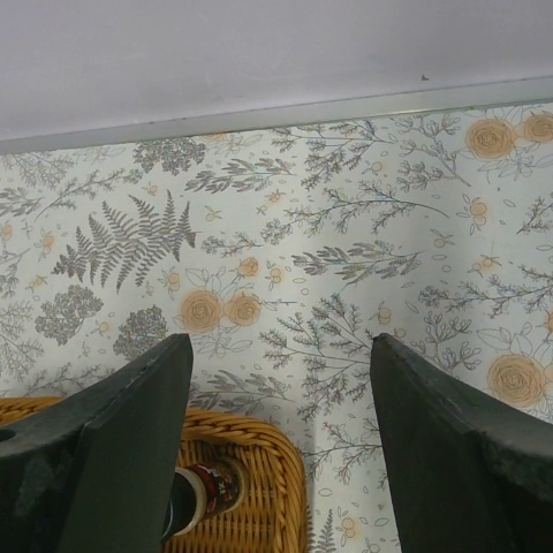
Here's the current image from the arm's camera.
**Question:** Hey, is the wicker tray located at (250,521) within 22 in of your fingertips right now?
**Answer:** yes

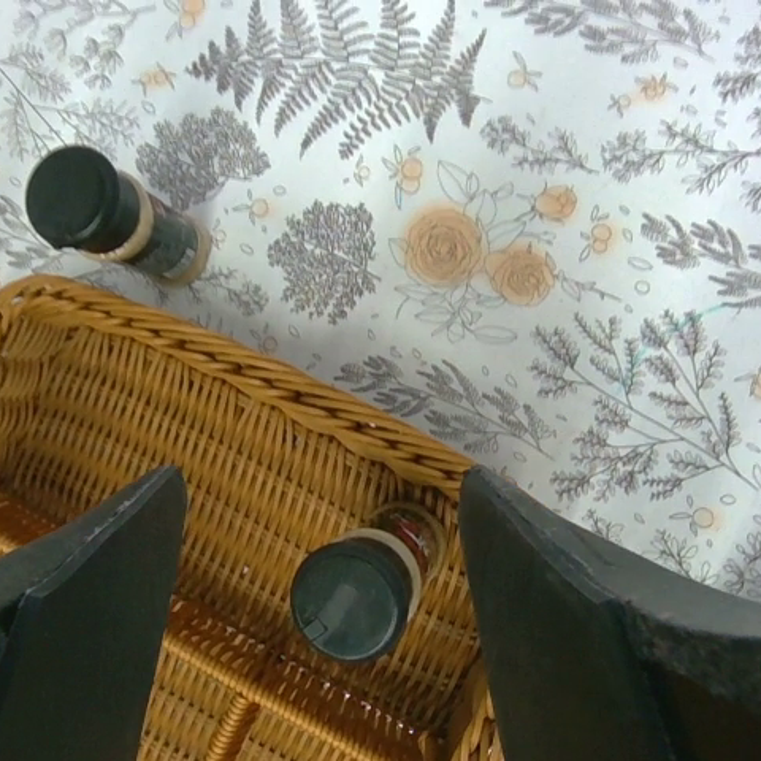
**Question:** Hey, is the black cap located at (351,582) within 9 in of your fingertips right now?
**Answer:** yes

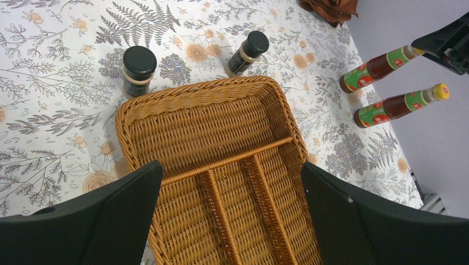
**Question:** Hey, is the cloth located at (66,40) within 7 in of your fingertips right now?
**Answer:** no

